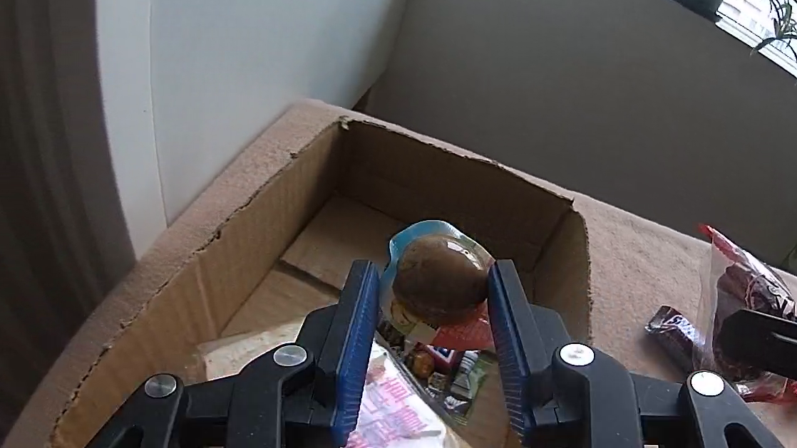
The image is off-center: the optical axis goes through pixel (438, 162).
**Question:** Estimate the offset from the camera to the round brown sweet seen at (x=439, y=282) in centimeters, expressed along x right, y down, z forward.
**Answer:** 0.2, 3.3, 11.4

